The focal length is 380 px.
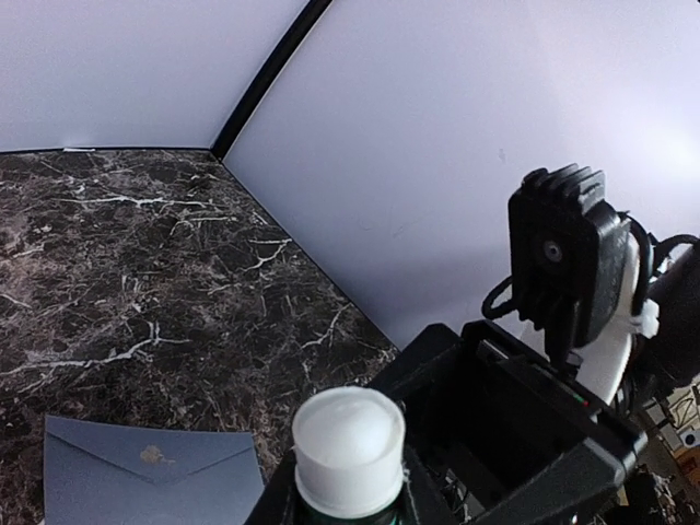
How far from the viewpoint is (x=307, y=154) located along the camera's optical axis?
2.582 ft

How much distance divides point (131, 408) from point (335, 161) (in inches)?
23.84

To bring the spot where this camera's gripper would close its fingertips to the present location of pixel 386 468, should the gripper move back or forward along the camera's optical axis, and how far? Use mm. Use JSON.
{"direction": "back", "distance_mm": 30}

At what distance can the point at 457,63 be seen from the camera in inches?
24.06

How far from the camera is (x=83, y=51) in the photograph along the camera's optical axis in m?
0.410

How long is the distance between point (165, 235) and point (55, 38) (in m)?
0.350

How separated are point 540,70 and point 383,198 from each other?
39.8cm

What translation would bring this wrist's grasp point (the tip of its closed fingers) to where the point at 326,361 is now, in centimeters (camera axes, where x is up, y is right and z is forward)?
(-9.2, -2.4, 46.0)

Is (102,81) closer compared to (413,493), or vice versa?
(413,493)

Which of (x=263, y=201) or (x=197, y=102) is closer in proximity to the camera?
(x=197, y=102)

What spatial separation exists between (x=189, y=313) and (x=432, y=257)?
46.0 centimetres

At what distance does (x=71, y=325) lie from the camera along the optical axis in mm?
324

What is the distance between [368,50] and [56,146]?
2.020ft

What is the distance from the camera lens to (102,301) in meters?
0.372

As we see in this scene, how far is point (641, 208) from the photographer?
0.518 m

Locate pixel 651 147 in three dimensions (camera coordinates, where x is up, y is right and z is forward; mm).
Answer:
(207, 552, 485)

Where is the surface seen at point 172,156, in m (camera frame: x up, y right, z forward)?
(0.214, -0.337, 0.680)

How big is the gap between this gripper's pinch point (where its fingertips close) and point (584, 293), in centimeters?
8.4

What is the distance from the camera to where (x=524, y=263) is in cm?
12.1

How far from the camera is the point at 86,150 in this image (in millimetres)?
523

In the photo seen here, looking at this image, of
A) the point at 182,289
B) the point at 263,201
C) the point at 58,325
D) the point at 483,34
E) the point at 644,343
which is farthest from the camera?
the point at 263,201

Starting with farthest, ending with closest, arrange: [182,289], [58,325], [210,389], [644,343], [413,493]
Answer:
1. [182,289]
2. [210,389]
3. [58,325]
4. [644,343]
5. [413,493]

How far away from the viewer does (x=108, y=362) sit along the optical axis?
12.96 inches

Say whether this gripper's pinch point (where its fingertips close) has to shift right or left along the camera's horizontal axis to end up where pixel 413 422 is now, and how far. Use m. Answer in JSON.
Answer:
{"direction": "right", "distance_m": 0.031}

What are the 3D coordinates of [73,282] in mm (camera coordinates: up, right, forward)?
(-22, -308, 358)

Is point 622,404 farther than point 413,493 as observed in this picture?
Yes

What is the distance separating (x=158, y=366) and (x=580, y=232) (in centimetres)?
40.4
